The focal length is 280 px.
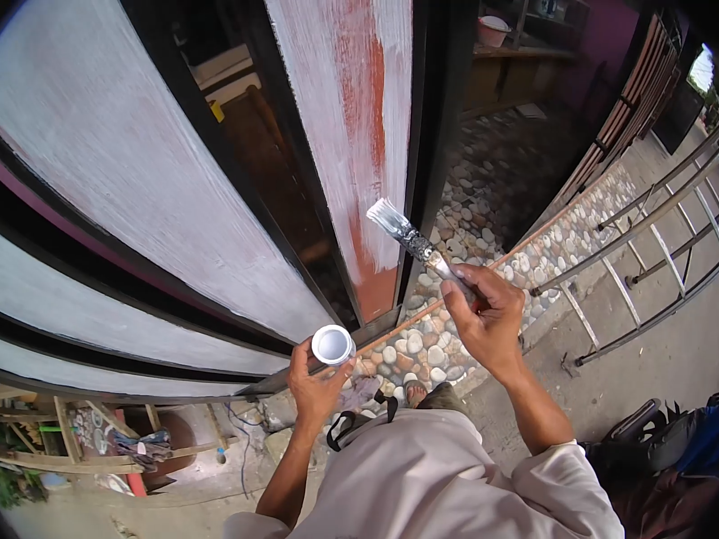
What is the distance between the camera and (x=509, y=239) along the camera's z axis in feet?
4.610

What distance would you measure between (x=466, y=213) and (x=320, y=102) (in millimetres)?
1509

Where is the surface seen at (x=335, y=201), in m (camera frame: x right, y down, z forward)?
(-0.024, -0.070, 0.276)

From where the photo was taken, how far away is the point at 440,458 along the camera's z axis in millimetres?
294

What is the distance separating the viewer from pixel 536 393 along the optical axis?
0.254m

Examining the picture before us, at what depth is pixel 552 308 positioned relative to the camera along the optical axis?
1.327 meters

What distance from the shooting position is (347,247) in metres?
0.373

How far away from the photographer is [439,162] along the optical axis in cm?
32.0

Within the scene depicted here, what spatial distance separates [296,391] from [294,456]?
0.103 m

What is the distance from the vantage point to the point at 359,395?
1.210 m

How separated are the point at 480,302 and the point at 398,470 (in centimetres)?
23.0

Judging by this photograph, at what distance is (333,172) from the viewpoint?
240 mm

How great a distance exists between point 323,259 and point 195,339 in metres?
0.261

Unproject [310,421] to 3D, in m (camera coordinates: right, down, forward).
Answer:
(-0.069, 0.219, 0.351)

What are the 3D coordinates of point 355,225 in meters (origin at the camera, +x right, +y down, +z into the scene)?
(-0.005, -0.054, 0.335)

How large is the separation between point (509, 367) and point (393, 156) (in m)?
0.248

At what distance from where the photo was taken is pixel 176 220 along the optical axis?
0.593 feet
